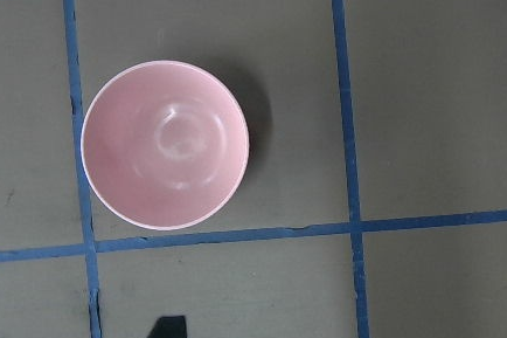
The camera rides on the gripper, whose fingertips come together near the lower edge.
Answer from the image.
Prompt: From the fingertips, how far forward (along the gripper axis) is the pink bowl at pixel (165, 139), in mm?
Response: 322 millimetres

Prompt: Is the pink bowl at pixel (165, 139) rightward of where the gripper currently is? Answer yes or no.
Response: No

